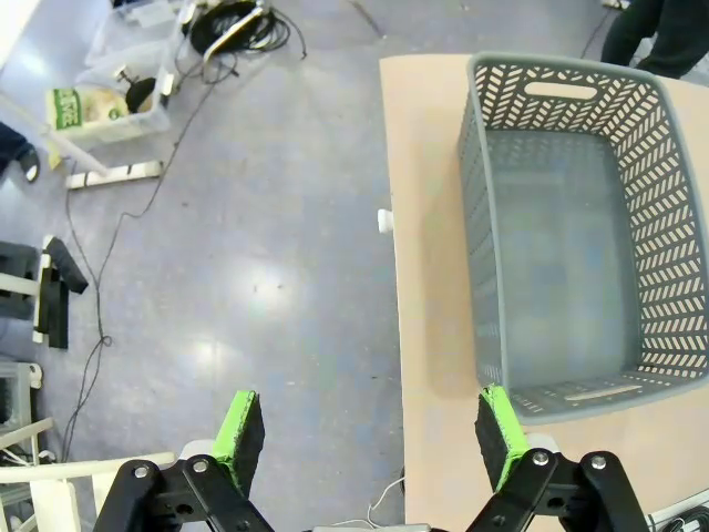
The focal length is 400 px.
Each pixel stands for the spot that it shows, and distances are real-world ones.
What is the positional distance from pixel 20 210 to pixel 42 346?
2.324 feet

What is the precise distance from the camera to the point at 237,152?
1.39 meters

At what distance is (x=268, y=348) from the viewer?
1.26 metres

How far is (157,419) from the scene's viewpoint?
4.080 feet

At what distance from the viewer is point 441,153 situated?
420mm

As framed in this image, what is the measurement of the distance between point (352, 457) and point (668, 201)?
1139mm

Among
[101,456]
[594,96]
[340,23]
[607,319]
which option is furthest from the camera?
[340,23]

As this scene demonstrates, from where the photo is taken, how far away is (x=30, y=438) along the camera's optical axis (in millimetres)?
1134

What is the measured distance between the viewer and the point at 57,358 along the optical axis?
1317 millimetres

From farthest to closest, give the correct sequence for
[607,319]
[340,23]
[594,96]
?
[340,23], [607,319], [594,96]

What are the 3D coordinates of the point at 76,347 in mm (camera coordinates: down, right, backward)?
(328, -1117, -1318)

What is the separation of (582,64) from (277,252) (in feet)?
3.69

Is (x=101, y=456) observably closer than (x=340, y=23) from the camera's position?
Yes

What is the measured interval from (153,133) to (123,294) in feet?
2.17

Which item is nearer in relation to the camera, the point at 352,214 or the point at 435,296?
the point at 435,296

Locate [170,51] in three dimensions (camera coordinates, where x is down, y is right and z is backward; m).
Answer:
(-0.883, -0.767, -1.376)

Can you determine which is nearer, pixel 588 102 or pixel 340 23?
pixel 588 102

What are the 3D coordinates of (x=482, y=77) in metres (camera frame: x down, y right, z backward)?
(-0.170, 0.114, -0.323)

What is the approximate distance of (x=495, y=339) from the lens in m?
0.28

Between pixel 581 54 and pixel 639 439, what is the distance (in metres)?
1.64

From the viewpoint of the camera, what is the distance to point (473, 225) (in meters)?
0.36

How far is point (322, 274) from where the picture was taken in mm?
1285

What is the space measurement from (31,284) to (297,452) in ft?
4.20
